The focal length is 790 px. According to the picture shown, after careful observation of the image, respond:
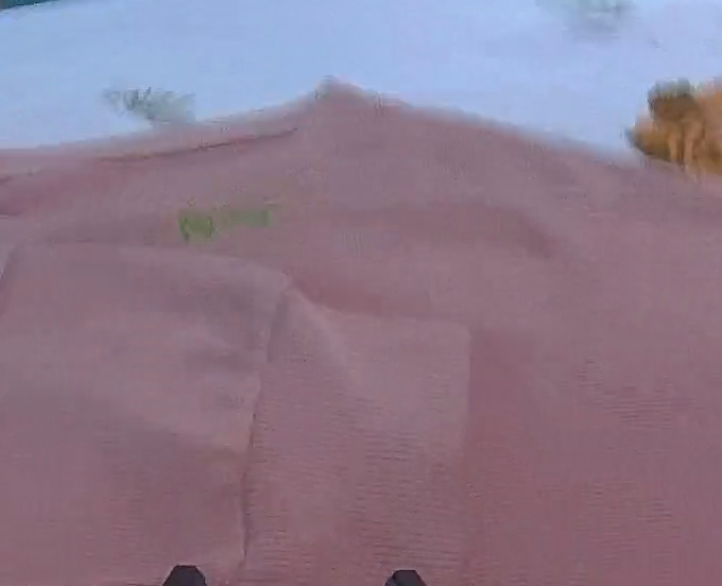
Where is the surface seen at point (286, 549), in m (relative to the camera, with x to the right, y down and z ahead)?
(-0.014, 0.048, 0.144)

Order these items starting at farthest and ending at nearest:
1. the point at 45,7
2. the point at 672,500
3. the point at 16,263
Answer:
1. the point at 45,7
2. the point at 16,263
3. the point at 672,500

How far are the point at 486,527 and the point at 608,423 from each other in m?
0.048

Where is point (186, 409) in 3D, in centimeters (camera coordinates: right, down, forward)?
(-4.4, 2.9, 19.4)

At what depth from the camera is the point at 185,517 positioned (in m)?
0.153

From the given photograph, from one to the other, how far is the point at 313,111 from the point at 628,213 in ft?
0.430

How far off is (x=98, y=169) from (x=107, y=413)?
0.441 feet

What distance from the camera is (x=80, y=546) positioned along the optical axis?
0.484ft

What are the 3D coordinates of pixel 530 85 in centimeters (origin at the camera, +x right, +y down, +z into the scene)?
(7.4, -9.1, 33.0)

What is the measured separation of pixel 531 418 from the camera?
0.640 ft

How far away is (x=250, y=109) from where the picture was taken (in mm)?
325

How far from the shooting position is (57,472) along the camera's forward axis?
0.593 ft

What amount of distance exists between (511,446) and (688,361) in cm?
6.2

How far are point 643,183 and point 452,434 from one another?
0.141m

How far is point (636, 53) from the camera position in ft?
1.165

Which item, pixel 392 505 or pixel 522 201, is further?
pixel 522 201

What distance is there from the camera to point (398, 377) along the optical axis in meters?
0.201

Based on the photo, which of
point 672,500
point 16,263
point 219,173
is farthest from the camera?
point 219,173

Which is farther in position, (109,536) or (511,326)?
(511,326)

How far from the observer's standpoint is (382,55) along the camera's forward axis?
1.164 feet

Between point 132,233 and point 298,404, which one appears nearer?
point 298,404

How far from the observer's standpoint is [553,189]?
0.272 m

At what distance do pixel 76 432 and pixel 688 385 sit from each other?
0.164 meters
